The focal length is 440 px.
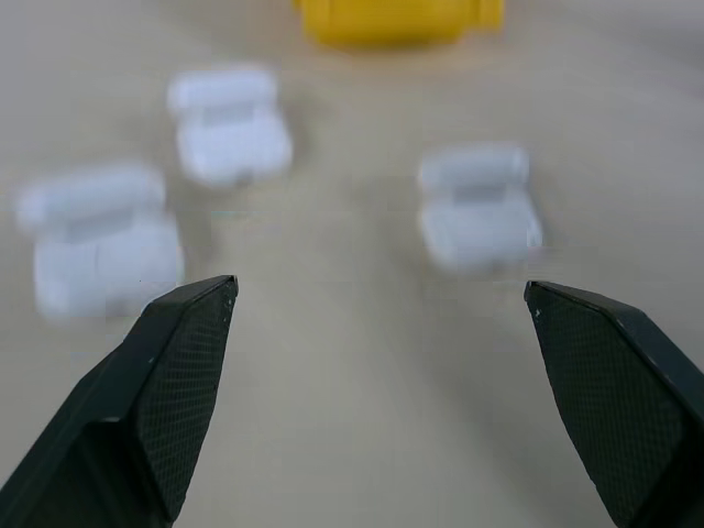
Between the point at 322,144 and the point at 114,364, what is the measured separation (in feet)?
0.555

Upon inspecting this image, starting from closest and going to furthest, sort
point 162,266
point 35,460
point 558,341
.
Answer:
1. point 35,460
2. point 558,341
3. point 162,266

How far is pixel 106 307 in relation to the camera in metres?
0.155

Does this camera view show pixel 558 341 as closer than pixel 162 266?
Yes

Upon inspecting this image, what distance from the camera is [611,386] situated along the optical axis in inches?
2.77

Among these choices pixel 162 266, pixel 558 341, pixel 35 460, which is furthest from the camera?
pixel 162 266

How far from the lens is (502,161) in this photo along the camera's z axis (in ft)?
0.678

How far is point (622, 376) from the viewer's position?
68mm

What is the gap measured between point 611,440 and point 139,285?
5.99 inches

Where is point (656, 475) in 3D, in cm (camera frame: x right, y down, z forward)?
(4.4, 3.0, 6.1)

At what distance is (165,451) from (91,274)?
12.1 centimetres

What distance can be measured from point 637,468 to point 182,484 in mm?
71

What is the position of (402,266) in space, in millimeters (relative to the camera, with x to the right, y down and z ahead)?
(22, 0, 179)

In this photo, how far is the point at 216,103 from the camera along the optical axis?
0.218 meters

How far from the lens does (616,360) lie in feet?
0.227

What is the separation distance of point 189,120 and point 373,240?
111 millimetres

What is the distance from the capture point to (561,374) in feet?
0.284

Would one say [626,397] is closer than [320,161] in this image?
Yes

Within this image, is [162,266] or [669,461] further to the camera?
[162,266]

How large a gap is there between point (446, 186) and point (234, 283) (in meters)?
0.127

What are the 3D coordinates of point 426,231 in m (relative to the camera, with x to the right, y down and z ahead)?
(0.034, -0.015, 0.189)

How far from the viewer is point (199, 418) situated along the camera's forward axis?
7.8cm

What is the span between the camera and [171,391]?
0.217 feet
